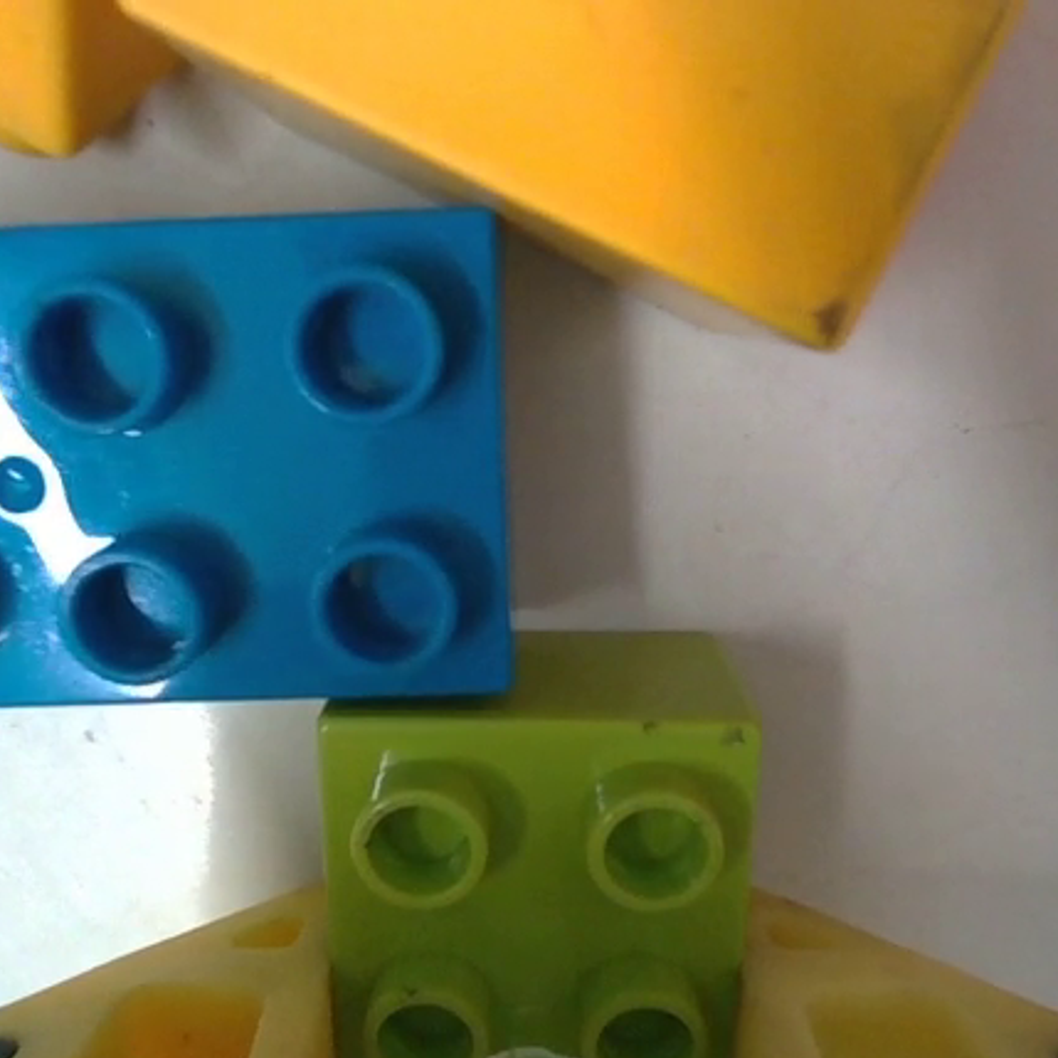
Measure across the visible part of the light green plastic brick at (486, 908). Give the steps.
Real span ≈ 3.1 cm
Edge pixels: (331, 908), (746, 908)
Span in pixels = 746 - 331 = 415 px
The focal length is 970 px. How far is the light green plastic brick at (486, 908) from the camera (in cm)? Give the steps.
Depth = focal length · real span / span in pixels = 970 · 3.1 / 415 = 7.2 cm
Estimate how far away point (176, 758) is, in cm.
8.9
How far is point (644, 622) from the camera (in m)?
0.085
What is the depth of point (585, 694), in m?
0.072
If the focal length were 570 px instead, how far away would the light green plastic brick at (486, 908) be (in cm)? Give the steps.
Depth = focal length · real span / span in pixels = 570 · 3.1 / 415 = 4.3 cm
